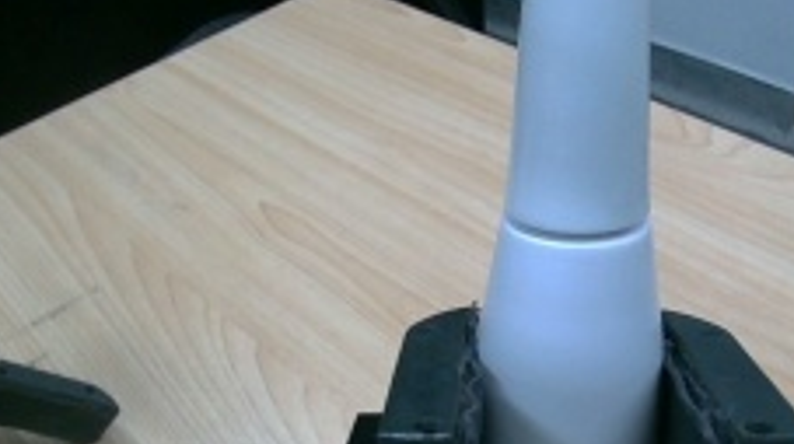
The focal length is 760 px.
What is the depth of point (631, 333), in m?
0.086
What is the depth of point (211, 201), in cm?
35.4
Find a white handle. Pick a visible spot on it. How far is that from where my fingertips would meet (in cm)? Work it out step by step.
Where the fingertips would meet: pixel (559, 368), depth ~ 11.2 cm
White handle: pixel (568, 361), depth ~ 8.4 cm
Forward = object depth - fingertip depth = 8.4 - 11.2 = -2.8 cm
Right of the fingertips ~ -0.1 cm
Down from the fingertips ~ -0.2 cm
Straight-line distance = sqrt(forward**2 + right**2 + down**2) = sqrt((-2.8)**2 + (-0.1)**2 + (-0.2)**2) = 2.8 cm
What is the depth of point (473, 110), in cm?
39.6
